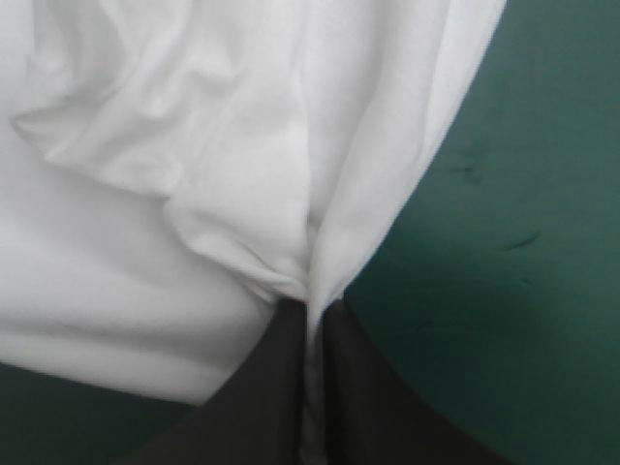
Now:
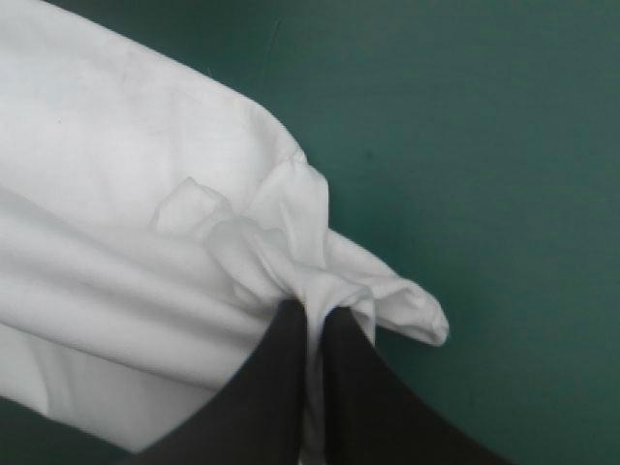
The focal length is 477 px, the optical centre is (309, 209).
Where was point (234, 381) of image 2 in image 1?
on the gripper
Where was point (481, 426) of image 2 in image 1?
out of view
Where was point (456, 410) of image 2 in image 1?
out of view
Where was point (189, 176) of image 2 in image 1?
out of view
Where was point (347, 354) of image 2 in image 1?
on the gripper
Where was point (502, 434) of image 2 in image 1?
out of view
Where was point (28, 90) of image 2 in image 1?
out of view
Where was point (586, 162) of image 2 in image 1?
out of view
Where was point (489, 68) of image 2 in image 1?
out of view
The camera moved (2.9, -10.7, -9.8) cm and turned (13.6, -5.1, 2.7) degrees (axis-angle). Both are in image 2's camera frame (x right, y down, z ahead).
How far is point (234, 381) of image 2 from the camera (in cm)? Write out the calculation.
Same point in image 1: it moves with the camera, so can't triangulate
Depth by eye ≈ 8.2 cm
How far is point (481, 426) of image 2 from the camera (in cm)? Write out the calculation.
Same point in image 1: out of view, so can't triangulate
Depth by eye ≈ 18.9 cm
